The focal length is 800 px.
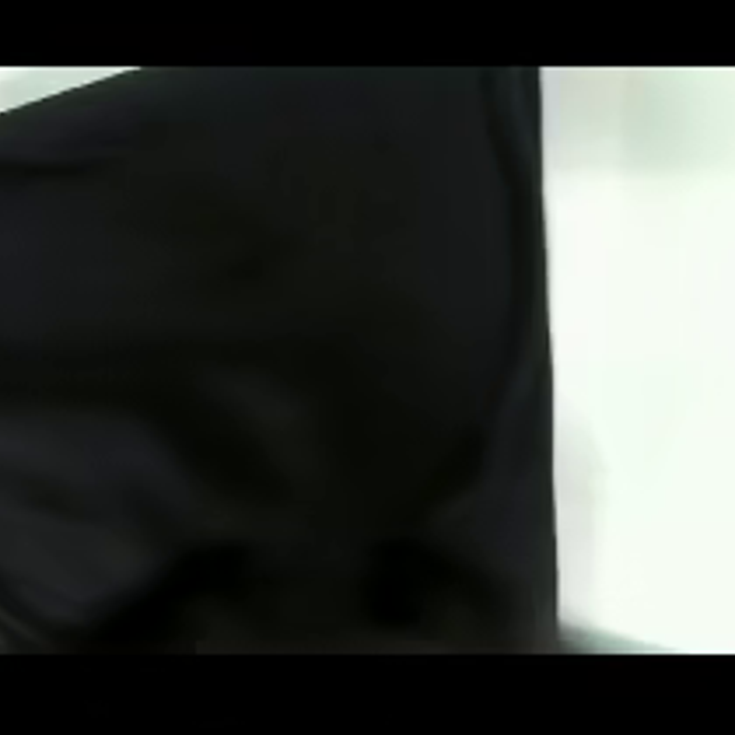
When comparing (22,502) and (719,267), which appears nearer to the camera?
(719,267)

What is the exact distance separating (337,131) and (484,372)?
0.238 feet

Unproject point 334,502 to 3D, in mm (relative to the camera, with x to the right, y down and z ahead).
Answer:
(-10, 40, 234)

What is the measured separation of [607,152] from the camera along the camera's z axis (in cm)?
17.2

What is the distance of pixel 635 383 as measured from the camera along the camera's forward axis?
19.2cm

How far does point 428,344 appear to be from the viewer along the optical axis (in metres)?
0.215

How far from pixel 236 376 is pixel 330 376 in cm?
2.7

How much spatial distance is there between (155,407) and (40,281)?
4.9cm

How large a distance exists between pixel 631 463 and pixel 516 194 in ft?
0.237

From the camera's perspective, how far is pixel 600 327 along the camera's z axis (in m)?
0.196

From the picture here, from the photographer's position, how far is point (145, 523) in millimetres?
240

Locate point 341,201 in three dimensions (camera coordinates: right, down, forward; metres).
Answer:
(-0.007, -0.042, 0.206)

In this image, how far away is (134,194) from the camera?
218mm

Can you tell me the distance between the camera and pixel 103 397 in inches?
9.18

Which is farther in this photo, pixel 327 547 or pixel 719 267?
pixel 327 547

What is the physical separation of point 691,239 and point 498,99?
0.165 feet

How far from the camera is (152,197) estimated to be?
217 mm

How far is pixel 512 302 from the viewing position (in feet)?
0.677

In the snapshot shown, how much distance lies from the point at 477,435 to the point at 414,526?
34mm

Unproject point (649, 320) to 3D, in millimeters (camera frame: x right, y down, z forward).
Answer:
(62, -10, 183)
